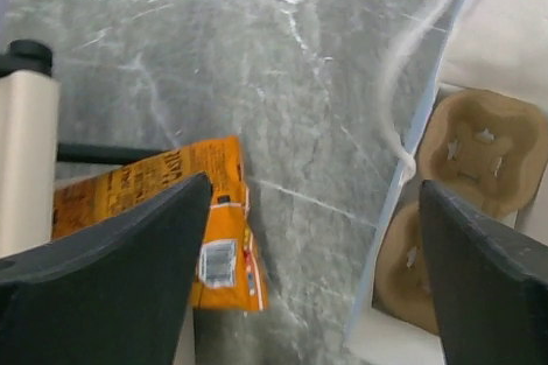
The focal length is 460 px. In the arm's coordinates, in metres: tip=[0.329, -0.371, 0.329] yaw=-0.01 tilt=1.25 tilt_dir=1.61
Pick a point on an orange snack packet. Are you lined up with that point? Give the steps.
Orange snack packet: pixel (230, 273)
Where the gripper would land if lowered straight down: (371, 270)
Error right in the image ~ -0.119 m
Error up in the image ~ -0.007 m
Image right, in the arm's axes = (cos(yaw), sin(yaw)) = (cos(-0.01), sin(-0.01)) = (1.000, -0.010)
Image up, in the arm's axes = (-sin(yaw), cos(yaw)) = (0.010, 1.000)
Move = error right * image right + error up * image up = -0.119 * (1.000, -0.010) + (-0.007) * (0.010, 1.000) = (-0.119, -0.006) m
Target = tip + move = (0.329, -0.371) + (-0.119, -0.006) = (0.210, -0.377) m
Length of the move = sqrt((-0.119)**2 + (-0.006)**2) = 0.119 m
Lined up (within 0.02 m)? 0.119 >= 0.02, so no
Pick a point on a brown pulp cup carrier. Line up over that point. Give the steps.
Brown pulp cup carrier: pixel (486, 144)
Where the gripper would land if lowered straight down: (371, 270)
Error right in the image ~ 0.114 m
Error up in the image ~ 0.117 m
Image right, in the arm's axes = (cos(yaw), sin(yaw)) = (cos(-0.01), sin(-0.01)) = (1.000, -0.010)
Image up, in the arm's axes = (-sin(yaw), cos(yaw)) = (0.010, 1.000)
Move = error right * image right + error up * image up = 0.114 * (1.000, -0.010) + 0.117 * (0.010, 1.000) = (0.115, 0.116) m
Target = tip + move = (0.329, -0.371) + (0.115, 0.116) = (0.444, -0.255) m
Length of the move = sqrt(0.115**2 + 0.116**2) = 0.163 m
Lined up to begin with (within 0.02 m)? 0.163 >= 0.02, so no
